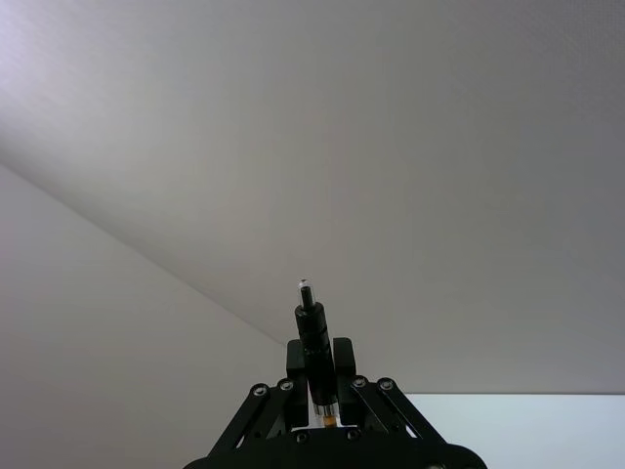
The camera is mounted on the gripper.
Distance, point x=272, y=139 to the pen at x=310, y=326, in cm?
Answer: Approximately 22.9 centimeters.
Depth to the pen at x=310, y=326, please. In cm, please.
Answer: Approximately 14.8 centimeters.
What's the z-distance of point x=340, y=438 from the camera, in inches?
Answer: Approximately 4.2 inches.
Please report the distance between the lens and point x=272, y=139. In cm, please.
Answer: Approximately 34.0 centimeters.
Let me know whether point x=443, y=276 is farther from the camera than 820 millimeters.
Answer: No.
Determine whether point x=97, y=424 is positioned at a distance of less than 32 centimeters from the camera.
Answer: No.
